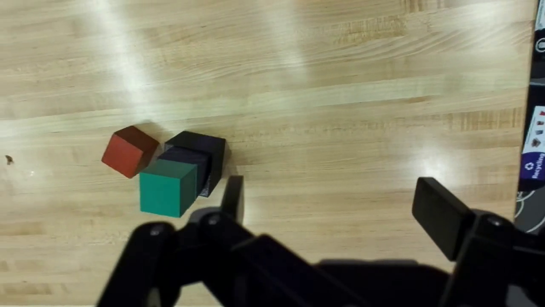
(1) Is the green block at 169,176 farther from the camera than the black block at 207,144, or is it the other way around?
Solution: The black block is more distant.
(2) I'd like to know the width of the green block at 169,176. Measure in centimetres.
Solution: My estimate is 6.1 cm.
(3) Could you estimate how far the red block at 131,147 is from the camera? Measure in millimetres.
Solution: Its depth is about 436 mm.
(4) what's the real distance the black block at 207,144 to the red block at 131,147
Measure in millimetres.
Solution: approx 107 mm
